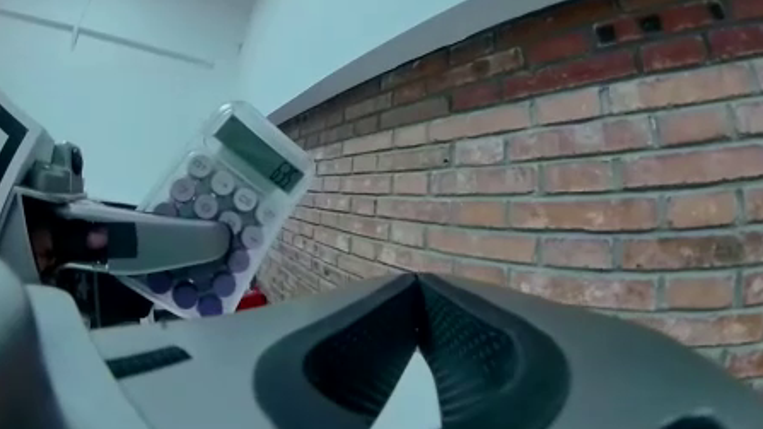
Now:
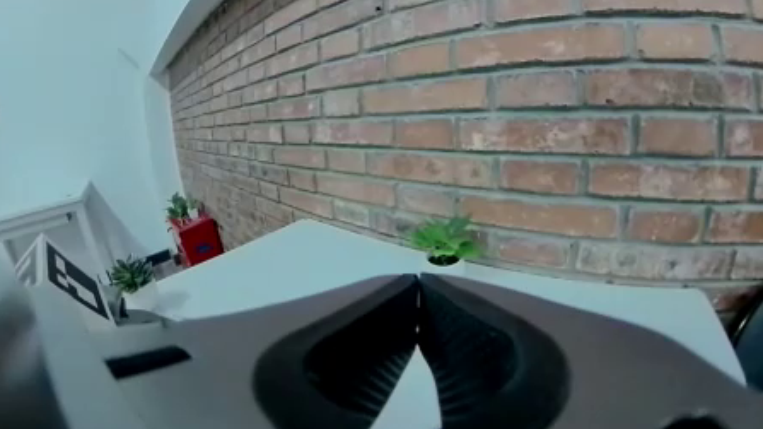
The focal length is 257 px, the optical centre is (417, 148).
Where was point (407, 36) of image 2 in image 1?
[469, 191]
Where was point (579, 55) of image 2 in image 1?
[616, 226]
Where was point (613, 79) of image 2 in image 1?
[644, 247]
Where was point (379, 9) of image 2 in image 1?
[447, 161]
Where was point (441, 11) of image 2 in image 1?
[500, 174]
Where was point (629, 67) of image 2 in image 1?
[658, 236]
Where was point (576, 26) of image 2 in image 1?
[614, 200]
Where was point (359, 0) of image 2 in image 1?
[429, 150]
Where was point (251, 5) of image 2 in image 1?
[332, 124]
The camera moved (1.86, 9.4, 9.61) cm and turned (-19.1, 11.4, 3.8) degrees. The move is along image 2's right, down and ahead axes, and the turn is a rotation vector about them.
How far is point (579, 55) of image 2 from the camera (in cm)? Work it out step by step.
Match in image 1: (616, 226)
Lens distortion: too large to triangulate
Depth ~ 27.9 cm
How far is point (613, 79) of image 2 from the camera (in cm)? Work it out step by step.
Match in image 1: (644, 247)
Lens distortion: too large to triangulate
Depth ~ 26.3 cm
